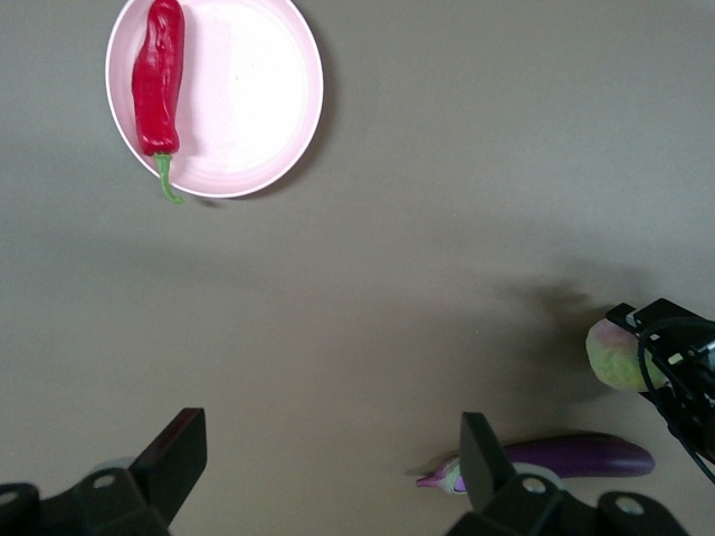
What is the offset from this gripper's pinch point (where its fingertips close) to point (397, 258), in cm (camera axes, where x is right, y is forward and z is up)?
(4.7, 27.2, 7.7)

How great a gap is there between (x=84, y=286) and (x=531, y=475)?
0.486 metres

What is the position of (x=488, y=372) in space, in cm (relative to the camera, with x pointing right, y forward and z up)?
(13.5, 45.8, -10.6)

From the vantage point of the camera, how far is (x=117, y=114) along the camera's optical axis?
1.295 ft

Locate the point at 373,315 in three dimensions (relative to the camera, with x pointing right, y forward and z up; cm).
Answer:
(1.3, 45.0, -4.4)

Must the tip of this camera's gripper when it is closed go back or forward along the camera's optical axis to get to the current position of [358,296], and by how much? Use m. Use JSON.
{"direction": "forward", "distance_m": 0.282}

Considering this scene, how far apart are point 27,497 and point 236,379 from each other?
1.267 feet

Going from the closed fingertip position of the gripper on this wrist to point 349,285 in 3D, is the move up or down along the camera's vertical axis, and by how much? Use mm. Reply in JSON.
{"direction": "up", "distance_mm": 49}

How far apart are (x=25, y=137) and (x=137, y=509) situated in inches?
18.90

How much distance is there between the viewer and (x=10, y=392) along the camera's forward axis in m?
0.486

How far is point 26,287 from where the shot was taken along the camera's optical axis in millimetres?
459

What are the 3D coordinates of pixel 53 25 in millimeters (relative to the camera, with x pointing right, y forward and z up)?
(-289, 404, 232)

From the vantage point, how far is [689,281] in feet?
1.404

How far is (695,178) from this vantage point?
40.7 cm

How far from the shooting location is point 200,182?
0.416 m

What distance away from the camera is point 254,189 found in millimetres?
401

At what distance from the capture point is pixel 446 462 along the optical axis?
0.476m

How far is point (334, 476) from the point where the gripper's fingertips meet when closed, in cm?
37.2

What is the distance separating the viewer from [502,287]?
0.438 metres

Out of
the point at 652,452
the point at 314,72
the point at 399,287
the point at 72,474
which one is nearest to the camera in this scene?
the point at 314,72

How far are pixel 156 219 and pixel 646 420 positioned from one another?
0.558 meters

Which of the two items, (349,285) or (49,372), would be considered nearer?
(349,285)

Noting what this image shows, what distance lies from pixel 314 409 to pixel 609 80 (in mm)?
437

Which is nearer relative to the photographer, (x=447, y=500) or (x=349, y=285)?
(x=349, y=285)

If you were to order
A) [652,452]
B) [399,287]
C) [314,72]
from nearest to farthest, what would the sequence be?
1. [314,72]
2. [399,287]
3. [652,452]

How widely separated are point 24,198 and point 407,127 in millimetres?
394

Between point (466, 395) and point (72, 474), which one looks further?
point (72, 474)
